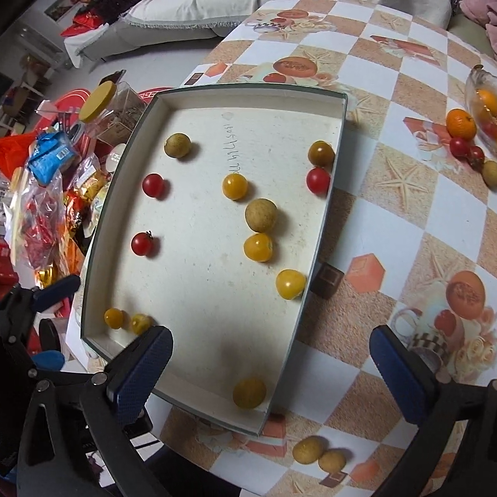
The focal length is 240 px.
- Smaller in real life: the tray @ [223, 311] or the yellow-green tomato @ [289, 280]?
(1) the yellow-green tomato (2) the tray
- (1)
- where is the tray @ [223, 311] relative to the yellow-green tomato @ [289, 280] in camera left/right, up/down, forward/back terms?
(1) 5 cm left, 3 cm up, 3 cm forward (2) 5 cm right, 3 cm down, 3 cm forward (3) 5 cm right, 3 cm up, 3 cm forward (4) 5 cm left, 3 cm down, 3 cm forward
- (4)
